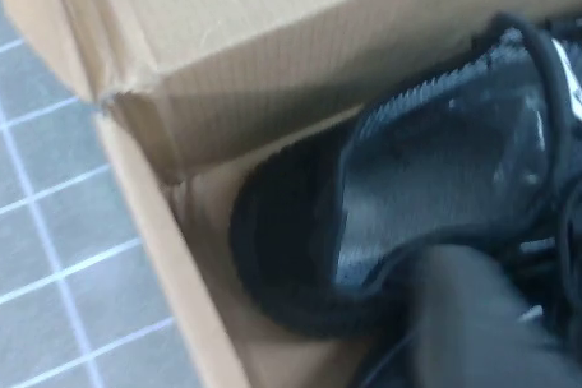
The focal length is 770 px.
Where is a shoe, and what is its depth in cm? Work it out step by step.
Location: (512, 144)
Opposite edges: (406, 83), (510, 268)
Apparent size = √((510 - 406)² + (268 - 83)²) = 212 px
Physical size ≈ 7.6 cm
Depth = focal length · physical size / apparent size = 770 · 7.6 / 212 = 27.6 cm
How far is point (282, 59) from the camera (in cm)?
27.5
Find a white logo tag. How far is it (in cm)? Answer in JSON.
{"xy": [580, 106], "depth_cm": 25.9}
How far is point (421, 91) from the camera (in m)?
0.286
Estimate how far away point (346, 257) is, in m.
0.276
